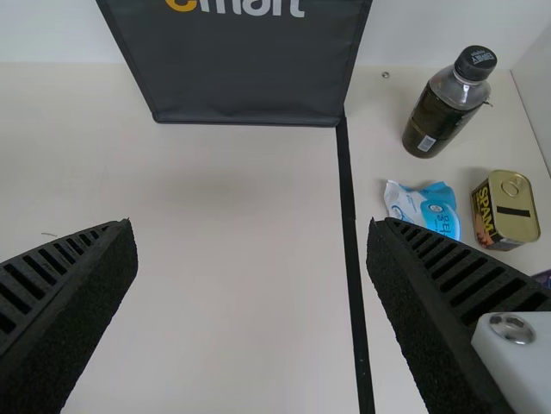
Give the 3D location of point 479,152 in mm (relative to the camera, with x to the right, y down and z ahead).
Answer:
(328, -87, 539)

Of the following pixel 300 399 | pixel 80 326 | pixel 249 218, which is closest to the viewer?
pixel 80 326

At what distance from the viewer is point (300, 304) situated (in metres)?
0.427

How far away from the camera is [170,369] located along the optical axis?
0.391 m

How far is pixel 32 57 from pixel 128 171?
12.14 inches

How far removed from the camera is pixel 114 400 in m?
0.376

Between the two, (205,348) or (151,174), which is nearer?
(205,348)

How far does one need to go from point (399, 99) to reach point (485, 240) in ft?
0.894

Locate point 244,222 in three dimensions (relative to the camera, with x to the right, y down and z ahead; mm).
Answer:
(-44, 23, 473)

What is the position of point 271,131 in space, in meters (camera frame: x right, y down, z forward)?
(-0.007, -0.120, 0.543)

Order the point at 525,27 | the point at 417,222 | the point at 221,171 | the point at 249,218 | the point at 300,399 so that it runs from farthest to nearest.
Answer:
the point at 525,27 > the point at 221,171 > the point at 249,218 > the point at 417,222 > the point at 300,399

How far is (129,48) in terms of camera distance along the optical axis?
41.1cm

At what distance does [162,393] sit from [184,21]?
422mm

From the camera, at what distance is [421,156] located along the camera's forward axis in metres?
0.525

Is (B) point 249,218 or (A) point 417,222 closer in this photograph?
(A) point 417,222

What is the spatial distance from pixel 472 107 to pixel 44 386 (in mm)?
487

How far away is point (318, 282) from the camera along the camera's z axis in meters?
0.440

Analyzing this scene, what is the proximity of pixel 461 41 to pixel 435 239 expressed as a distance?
2.063 ft

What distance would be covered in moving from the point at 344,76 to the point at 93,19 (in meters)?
0.409

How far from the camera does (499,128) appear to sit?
1.846 feet

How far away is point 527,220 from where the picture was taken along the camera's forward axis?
0.437 meters

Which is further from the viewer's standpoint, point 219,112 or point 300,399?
point 219,112

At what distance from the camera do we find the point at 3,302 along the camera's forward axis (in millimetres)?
72
